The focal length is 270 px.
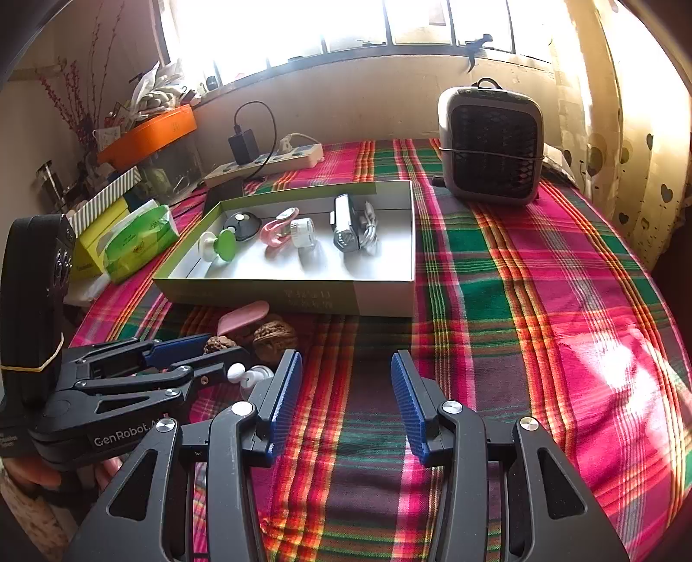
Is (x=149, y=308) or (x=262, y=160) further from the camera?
(x=262, y=160)

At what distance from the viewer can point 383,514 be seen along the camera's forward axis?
96 millimetres

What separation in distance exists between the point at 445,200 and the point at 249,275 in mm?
228

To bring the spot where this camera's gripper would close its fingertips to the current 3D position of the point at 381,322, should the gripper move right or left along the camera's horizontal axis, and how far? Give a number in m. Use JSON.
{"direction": "right", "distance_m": 0.024}

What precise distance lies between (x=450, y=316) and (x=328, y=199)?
185 millimetres

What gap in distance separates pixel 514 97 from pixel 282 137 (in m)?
0.526

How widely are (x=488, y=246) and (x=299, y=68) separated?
54.5 cm

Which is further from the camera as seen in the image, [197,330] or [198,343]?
[197,330]

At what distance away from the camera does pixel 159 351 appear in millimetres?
145

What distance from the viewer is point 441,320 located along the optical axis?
0.558 ft

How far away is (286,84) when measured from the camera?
18.02 inches

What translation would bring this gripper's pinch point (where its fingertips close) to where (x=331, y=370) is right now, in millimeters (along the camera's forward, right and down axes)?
(33, -9, 14)

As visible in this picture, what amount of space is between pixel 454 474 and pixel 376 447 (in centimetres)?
8.4

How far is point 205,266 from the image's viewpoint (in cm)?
26.8

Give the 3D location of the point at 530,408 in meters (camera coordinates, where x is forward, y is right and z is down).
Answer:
(0.115, 0.108, 0.069)

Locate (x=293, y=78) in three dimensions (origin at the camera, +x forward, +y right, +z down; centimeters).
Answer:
(44.7, -11.2, -47.0)

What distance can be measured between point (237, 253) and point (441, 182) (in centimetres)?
26.3

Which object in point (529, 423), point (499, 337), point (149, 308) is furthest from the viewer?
point (149, 308)

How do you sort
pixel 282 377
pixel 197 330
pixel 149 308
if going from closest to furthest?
pixel 282 377, pixel 197 330, pixel 149 308

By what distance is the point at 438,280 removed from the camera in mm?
198

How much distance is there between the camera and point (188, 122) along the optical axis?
471 millimetres

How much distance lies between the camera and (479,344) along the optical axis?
0.153m

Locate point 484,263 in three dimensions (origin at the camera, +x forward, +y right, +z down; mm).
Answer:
(202, 118, -23)

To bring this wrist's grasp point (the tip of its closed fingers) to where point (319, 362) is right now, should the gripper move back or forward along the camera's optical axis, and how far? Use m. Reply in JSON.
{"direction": "forward", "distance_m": 0.038}

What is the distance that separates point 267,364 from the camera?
0.538 ft

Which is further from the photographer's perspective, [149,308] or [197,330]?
[149,308]

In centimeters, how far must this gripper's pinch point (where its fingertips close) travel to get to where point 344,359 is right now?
3.7
